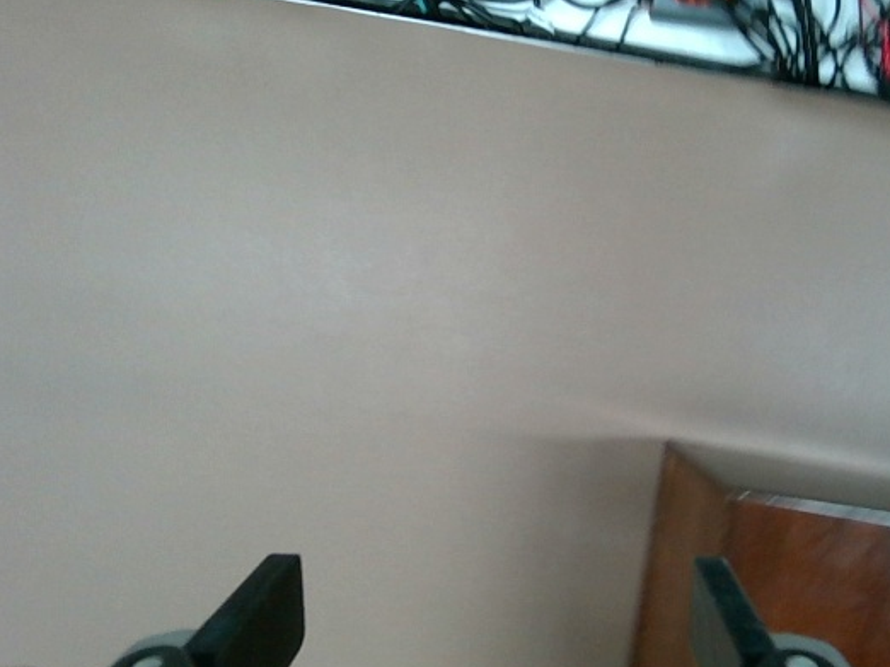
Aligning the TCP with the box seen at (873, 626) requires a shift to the right.
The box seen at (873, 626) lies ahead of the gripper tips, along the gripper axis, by 10 in.
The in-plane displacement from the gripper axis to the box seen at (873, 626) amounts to 9 in right and 6 in down.
